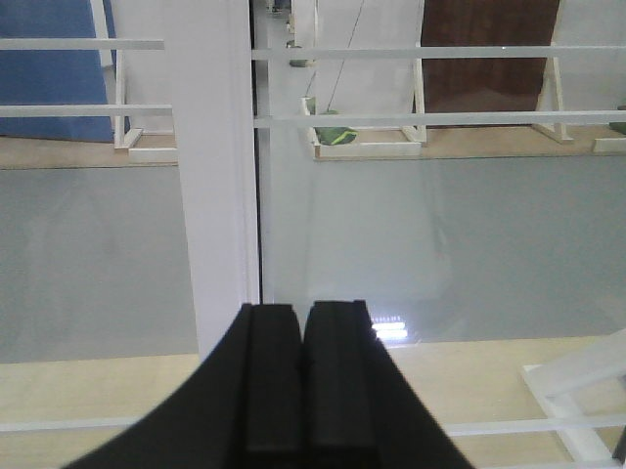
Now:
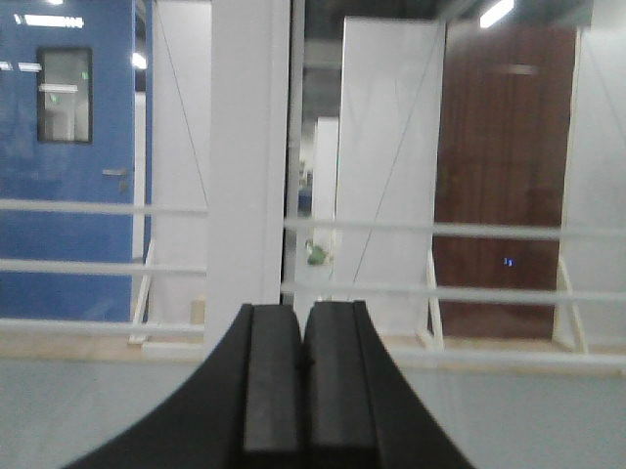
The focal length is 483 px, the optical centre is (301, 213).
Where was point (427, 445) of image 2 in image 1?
on the gripper
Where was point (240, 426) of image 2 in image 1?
on the gripper
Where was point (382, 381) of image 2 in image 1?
on the gripper
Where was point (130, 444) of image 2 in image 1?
on the gripper
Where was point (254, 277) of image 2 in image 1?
[232, 54]
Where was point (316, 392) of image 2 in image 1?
on the gripper
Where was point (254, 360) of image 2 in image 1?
on the gripper
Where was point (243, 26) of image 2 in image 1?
out of view
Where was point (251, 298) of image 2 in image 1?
[231, 79]
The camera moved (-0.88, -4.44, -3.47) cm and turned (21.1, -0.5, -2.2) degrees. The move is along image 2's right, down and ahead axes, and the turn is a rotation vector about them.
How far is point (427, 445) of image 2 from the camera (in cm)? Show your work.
In image 1: it moves with the camera, so can't triangulate
Estimated depth ≈ 7.2 cm
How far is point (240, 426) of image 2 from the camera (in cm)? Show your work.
In image 1: it moves with the camera, so can't triangulate
Estimated depth ≈ 7.7 cm
